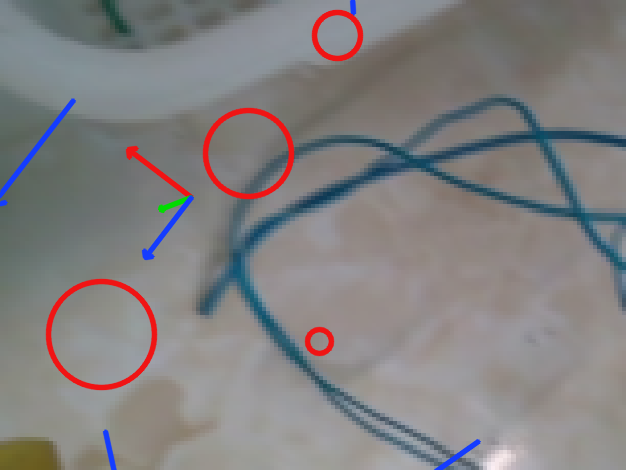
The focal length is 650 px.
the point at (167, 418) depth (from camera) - 22 cm
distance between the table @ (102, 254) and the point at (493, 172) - 16 cm
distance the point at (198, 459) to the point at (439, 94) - 17 cm
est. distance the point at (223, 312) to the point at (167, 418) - 4 cm
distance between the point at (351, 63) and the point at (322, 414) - 14 cm
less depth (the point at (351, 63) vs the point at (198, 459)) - the point at (198, 459)
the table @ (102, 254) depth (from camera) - 22 cm
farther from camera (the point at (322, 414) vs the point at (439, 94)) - the point at (439, 94)
